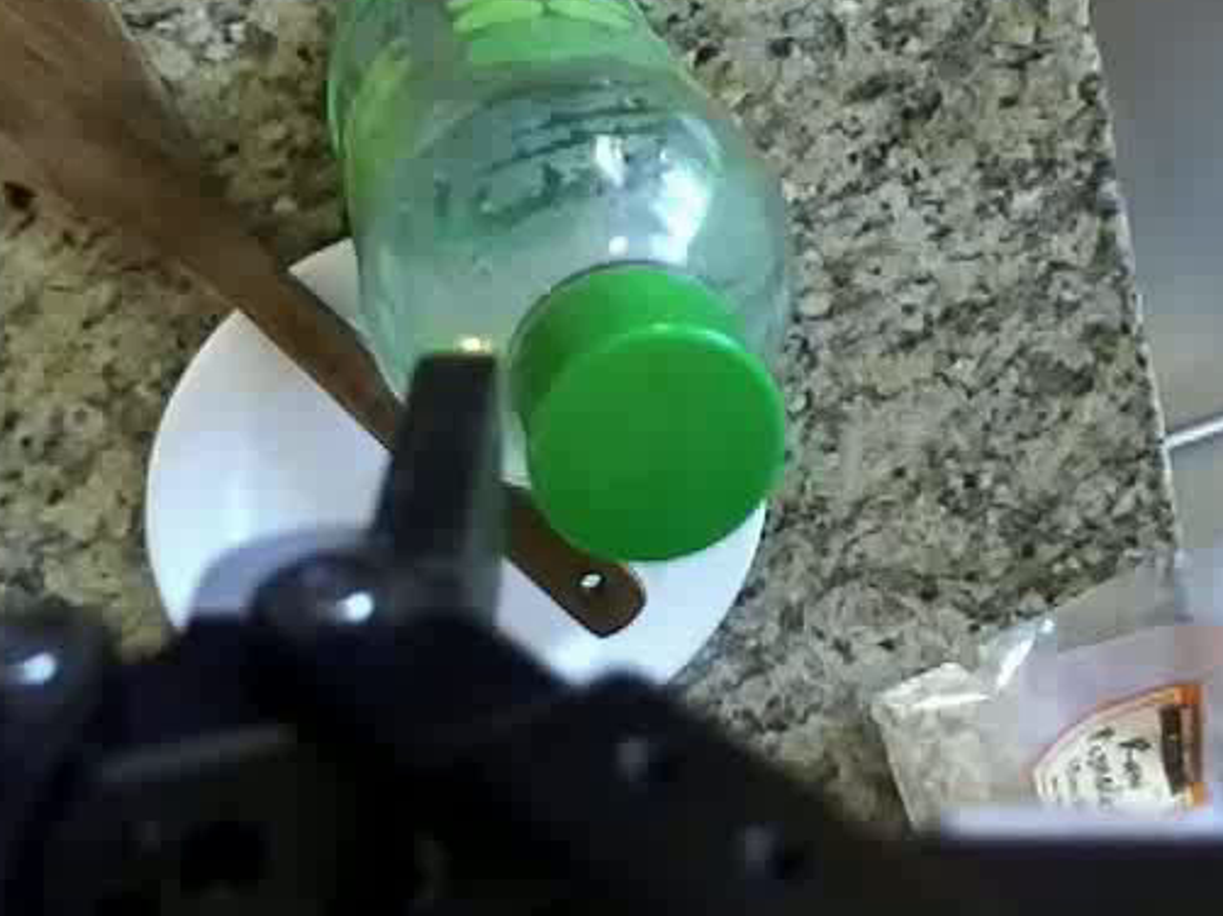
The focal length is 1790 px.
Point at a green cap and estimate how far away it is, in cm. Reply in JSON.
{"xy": [644, 395], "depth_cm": 27.6}
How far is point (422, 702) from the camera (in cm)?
10.2
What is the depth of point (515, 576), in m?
0.561
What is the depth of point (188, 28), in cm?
49.4
